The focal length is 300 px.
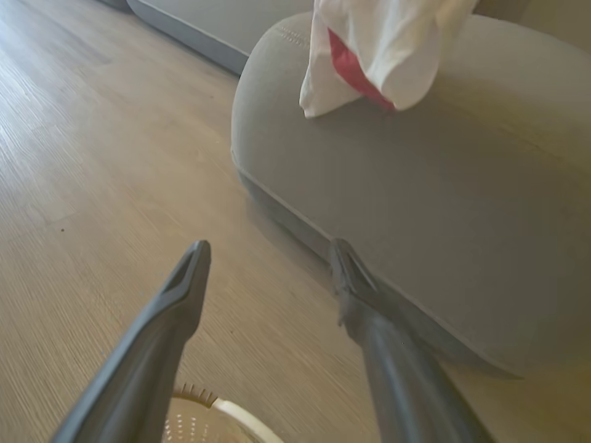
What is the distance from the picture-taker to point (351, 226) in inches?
16.17

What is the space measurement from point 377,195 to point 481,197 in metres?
0.108

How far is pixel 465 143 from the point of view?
0.298 metres

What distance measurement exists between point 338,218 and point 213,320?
0.237 m

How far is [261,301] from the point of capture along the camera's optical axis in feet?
1.585

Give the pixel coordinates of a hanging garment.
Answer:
(380,43)

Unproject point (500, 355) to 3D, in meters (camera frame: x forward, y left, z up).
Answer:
(0.363, -0.241, -0.158)

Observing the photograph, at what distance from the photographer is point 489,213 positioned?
0.303 meters

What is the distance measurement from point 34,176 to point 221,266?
41.9 cm

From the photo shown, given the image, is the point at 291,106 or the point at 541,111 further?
the point at 291,106

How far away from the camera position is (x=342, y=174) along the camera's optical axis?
383 millimetres

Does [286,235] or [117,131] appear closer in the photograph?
[286,235]

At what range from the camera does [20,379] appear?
33.4 cm

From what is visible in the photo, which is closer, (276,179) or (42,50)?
(276,179)

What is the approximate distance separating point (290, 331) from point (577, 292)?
0.339 metres

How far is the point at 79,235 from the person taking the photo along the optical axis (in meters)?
0.481

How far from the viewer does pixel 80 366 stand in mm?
359

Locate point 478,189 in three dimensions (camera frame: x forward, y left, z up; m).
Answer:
(0.301, -0.179, 0.032)
